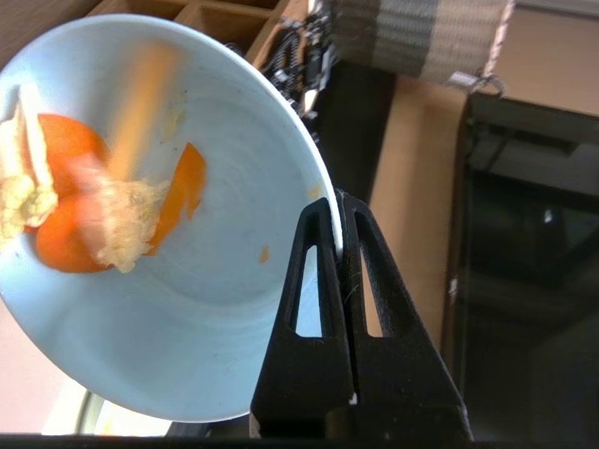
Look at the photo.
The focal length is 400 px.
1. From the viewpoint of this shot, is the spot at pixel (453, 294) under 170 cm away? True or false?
true
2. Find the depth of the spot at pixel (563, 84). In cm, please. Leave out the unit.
110.0
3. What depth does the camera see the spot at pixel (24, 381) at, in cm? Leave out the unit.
33.7
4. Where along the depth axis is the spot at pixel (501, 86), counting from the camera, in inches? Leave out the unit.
34.0
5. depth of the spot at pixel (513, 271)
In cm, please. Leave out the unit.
73.6
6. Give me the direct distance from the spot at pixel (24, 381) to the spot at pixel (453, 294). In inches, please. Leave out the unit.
25.1
